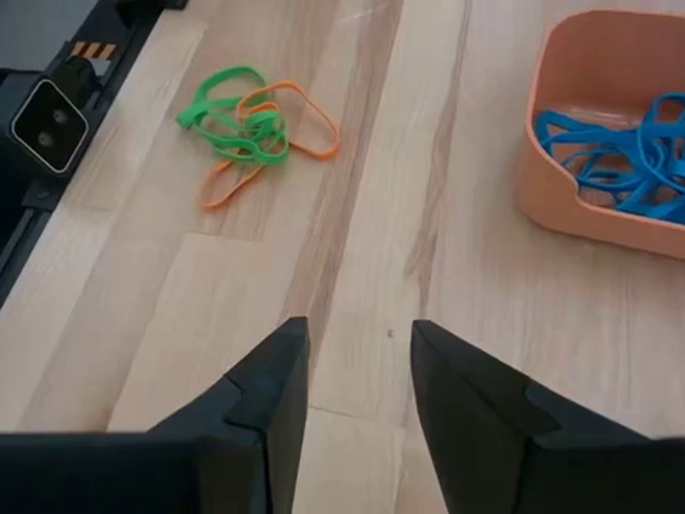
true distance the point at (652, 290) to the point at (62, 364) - 30 centimetres
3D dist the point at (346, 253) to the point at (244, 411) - 19 centimetres
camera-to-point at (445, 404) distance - 9 centimetres
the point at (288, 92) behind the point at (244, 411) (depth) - 24 centimetres
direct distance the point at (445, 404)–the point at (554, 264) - 18 centimetres
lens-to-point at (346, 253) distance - 25 centimetres
